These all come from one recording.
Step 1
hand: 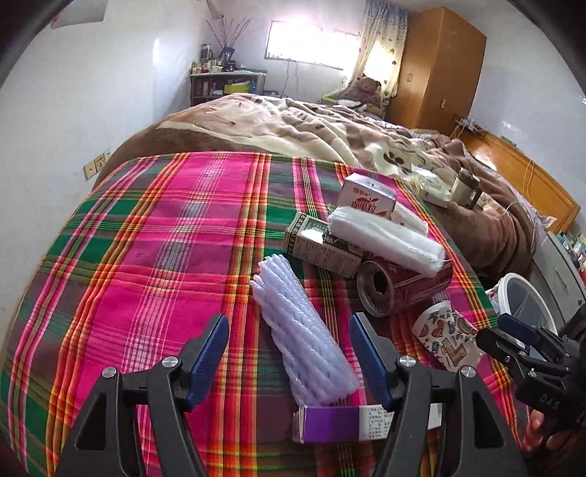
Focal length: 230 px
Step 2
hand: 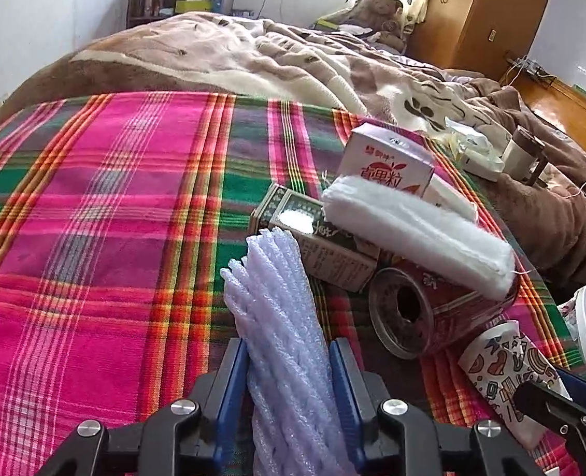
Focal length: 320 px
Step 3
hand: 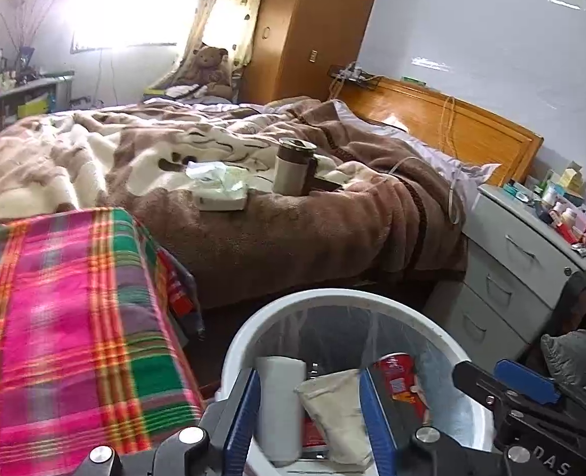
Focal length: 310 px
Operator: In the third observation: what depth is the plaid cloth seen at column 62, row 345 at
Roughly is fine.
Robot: 8 in
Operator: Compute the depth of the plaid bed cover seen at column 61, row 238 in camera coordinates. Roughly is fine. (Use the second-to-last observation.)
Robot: 6 in
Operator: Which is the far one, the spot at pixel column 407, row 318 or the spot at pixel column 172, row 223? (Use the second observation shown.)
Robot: the spot at pixel column 172, row 223
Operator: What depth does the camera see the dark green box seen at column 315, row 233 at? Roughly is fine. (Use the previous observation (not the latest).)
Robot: 6 in
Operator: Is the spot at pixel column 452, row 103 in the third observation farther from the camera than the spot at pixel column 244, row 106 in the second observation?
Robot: yes
